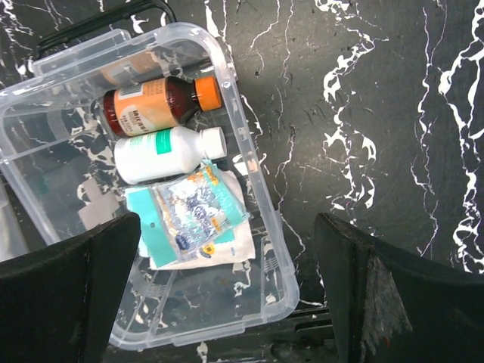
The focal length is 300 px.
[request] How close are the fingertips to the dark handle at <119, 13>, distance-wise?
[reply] approx. 0.24 metres
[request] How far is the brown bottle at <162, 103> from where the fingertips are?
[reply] approx. 0.15 metres
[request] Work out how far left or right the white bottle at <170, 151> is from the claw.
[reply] left: 0.05 metres
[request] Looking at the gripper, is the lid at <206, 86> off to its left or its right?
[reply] left
